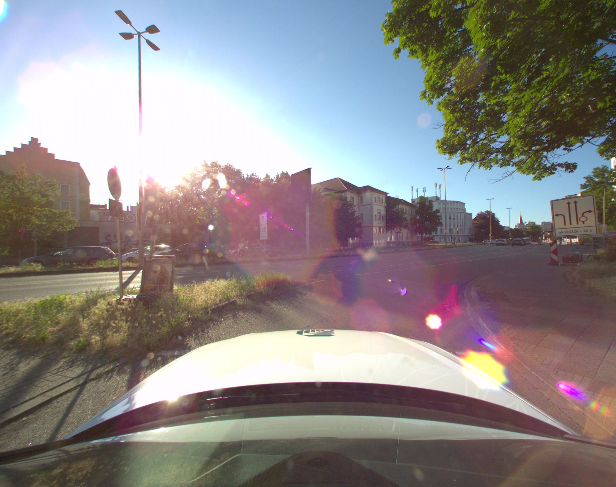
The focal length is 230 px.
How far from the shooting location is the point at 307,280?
9.23 meters

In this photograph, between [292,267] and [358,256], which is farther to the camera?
[358,256]

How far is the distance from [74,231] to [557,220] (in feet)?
153

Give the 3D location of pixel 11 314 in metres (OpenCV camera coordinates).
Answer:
(-5.83, 1.39, 4.47)

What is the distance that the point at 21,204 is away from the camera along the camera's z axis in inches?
850

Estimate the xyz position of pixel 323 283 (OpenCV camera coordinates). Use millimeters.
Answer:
(427, 1514, 8568)

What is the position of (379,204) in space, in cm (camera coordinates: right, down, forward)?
(1557, -871, 5358)

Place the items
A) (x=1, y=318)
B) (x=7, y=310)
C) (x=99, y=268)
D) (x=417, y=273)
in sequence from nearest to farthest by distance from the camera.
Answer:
(x=1, y=318), (x=7, y=310), (x=417, y=273), (x=99, y=268)

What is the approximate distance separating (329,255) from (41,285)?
1639 cm

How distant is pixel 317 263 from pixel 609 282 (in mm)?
12070

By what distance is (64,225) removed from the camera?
2593 centimetres

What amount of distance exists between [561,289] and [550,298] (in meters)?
1.62

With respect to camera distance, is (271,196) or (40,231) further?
(271,196)

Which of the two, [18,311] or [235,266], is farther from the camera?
[235,266]

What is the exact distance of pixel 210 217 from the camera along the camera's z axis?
58.0 m

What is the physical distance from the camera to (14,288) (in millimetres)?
8038

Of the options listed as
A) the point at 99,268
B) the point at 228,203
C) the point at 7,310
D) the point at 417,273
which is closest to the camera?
the point at 7,310

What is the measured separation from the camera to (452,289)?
7.51 meters

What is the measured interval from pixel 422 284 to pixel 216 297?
22.2 ft

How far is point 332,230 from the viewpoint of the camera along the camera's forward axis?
41008mm

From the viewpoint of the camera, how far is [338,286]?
309 inches

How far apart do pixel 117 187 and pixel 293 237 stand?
3411 cm

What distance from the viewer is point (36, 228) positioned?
22578mm
